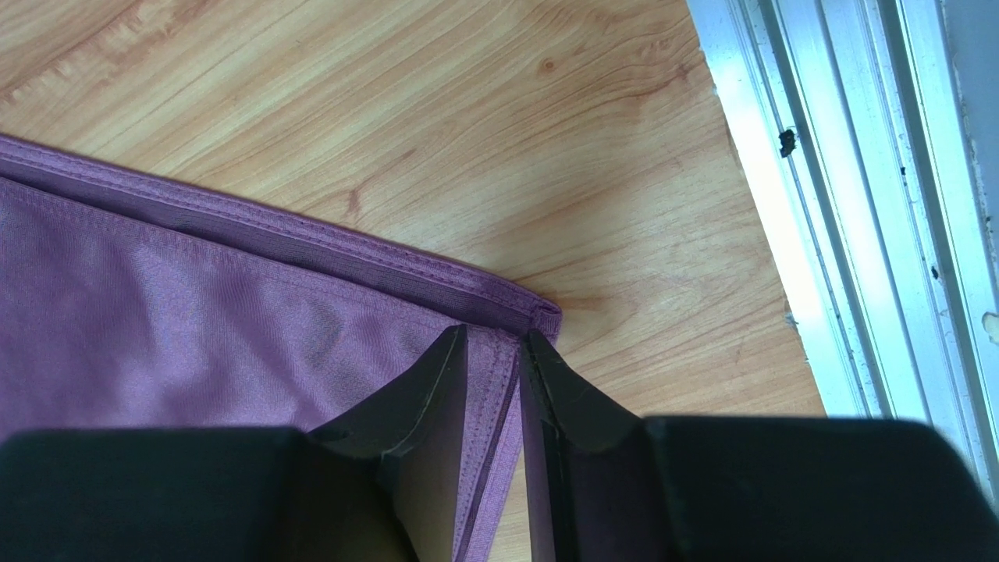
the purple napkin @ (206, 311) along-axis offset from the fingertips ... 20 millimetres.
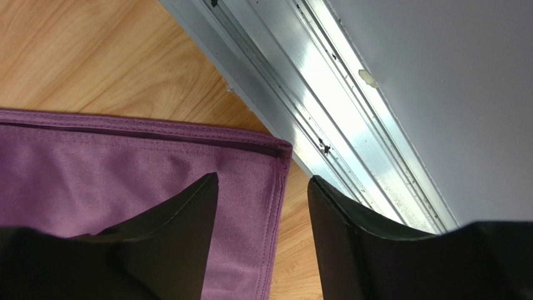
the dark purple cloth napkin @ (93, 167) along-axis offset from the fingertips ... 8 millimetres.
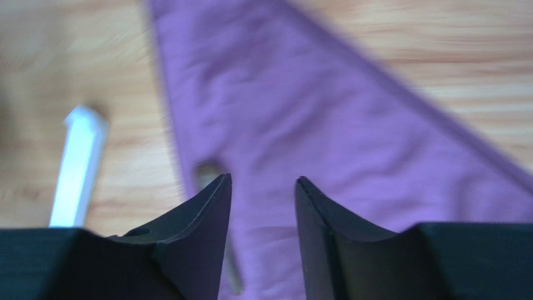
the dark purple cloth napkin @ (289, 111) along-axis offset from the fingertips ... 107 millimetres.
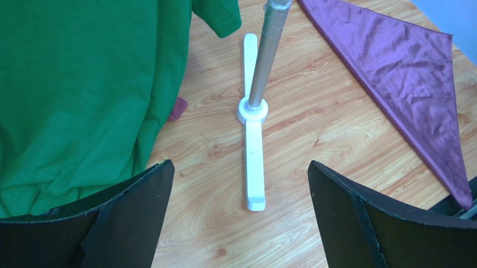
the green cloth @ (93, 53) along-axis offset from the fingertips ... 167 millimetres.
